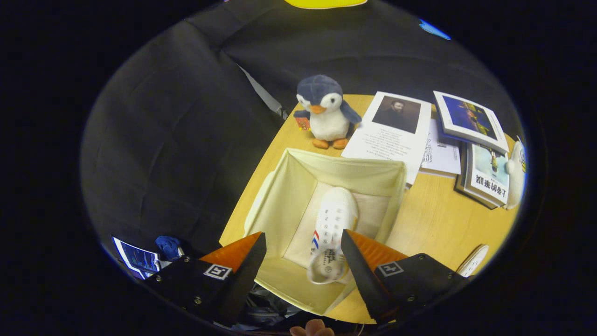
At what distance from the camera does the plush penguin near <325, 109> appear (cm)? Digits only.
30.5

Tell me the distance between the camera and the spot at <413, 219>. (Unit: cm) Digits only.
25.7

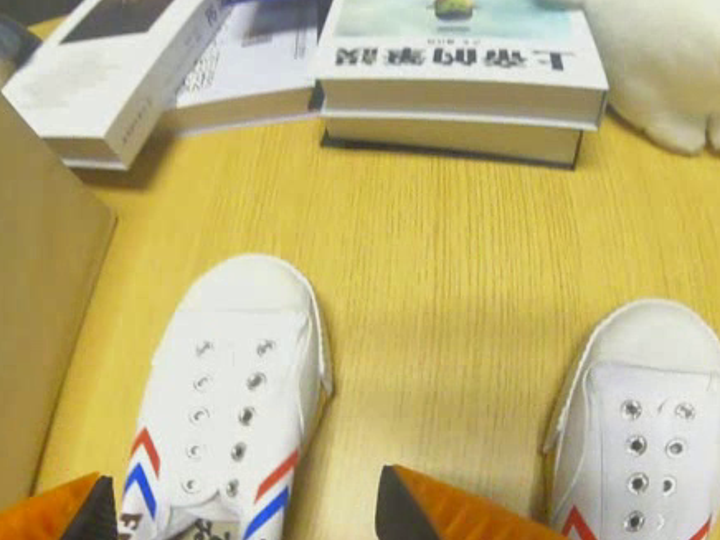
At what distance from the camera does the spot at <590, 466> appear (cm)? Digits only.
19.6

Tell me the distance between the camera and the round wooden table near <476, 232>. (Unit: cm) Digits only.
31.2

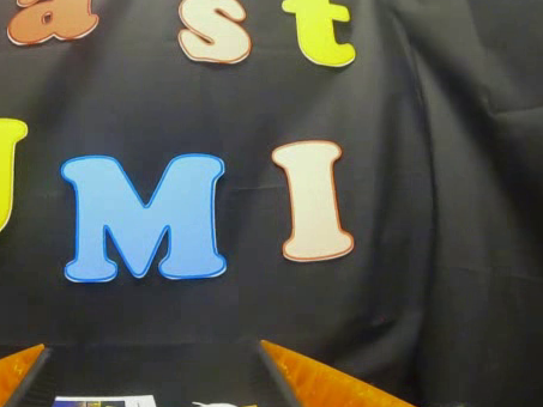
At what distance from the camera does the spot at <46, 235> appear (cm)? Digits only.
75.3

Tell me the distance between the camera and the spot at <122, 290>. (Unit: cm) Digits only.
79.7

